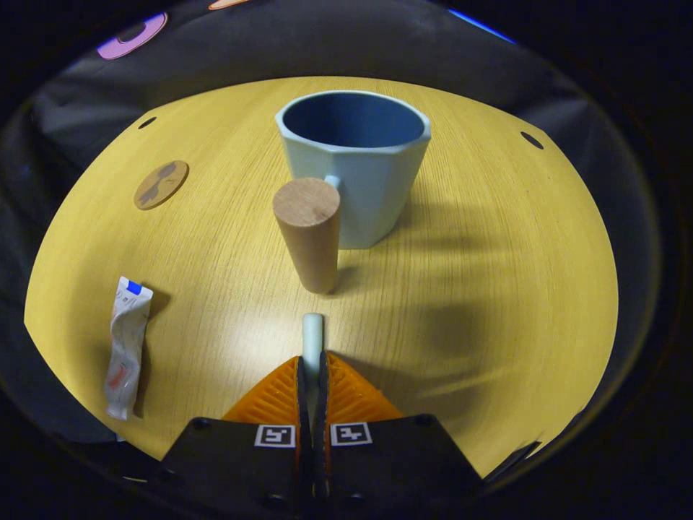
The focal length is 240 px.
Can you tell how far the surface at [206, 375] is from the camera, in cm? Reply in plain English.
The surface at [206, 375] appears at a camera distance of 12.4 cm.
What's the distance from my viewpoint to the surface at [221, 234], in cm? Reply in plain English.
Along the camera's viewing axis, the surface at [221, 234] is 17.1 cm out.
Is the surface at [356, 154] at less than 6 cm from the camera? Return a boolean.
False
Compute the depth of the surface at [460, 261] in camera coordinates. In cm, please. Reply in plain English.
Relative to the camera, the surface at [460, 261] sits at a depth of 16.7 cm.
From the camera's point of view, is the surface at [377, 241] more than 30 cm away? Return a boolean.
False
